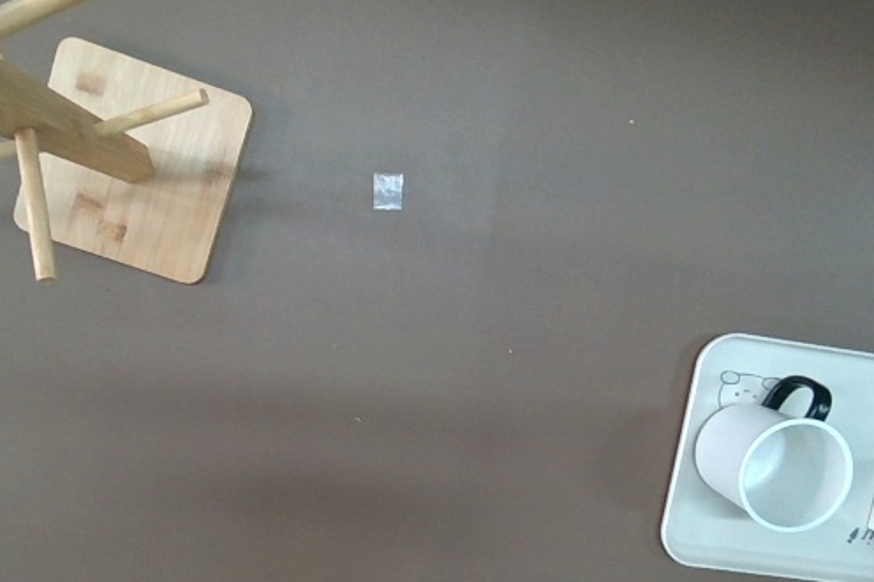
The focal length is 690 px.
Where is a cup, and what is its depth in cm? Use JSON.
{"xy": [781, 466], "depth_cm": 62.6}
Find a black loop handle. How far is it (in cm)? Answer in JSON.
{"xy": [820, 395], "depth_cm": 56.1}
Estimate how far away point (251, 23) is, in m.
0.552
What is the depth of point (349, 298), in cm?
58.8
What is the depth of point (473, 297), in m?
0.593
